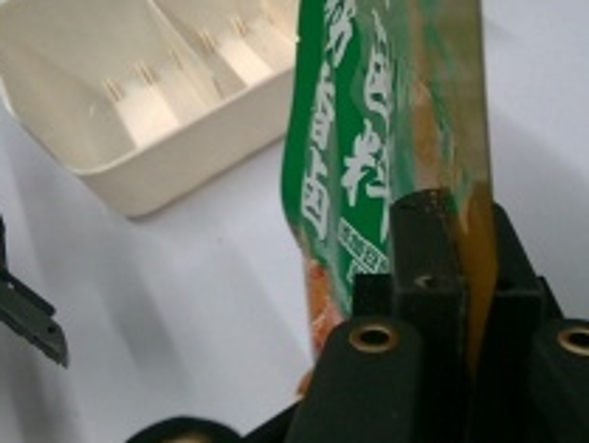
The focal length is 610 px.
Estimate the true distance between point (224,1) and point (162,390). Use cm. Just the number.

27.9

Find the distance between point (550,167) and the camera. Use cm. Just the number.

30.2

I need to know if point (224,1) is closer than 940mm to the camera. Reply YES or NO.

YES.

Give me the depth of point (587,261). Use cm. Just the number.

26.3

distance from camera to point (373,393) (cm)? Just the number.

6.2

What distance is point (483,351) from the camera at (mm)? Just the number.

76

